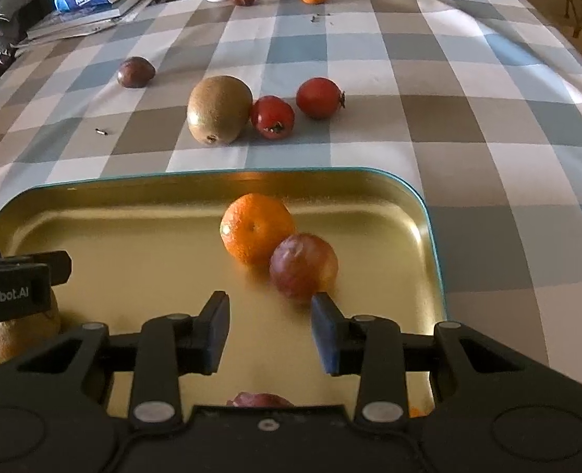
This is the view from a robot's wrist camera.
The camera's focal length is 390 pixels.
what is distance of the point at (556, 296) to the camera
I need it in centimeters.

Roughly 19.8 centimeters

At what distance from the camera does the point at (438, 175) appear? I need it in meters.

Roughly 0.262 meters

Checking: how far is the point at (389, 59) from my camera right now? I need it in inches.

Roughly 14.1 inches

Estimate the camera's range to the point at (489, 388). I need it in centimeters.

Roughly 6.1 centimeters

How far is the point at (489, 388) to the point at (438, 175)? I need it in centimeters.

Roughly 22.4 centimeters

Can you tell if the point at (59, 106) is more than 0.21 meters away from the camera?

Yes

